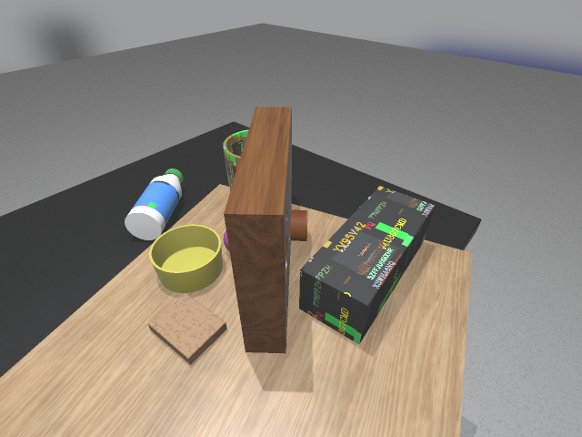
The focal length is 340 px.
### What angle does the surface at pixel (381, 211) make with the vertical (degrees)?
90

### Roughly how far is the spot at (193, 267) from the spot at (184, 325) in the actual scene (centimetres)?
9.6

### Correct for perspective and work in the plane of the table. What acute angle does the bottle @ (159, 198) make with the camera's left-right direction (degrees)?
87

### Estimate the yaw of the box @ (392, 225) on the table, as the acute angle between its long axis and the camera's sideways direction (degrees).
54

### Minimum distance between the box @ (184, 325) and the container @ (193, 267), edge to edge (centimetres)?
1.0

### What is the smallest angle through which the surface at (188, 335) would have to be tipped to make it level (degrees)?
0

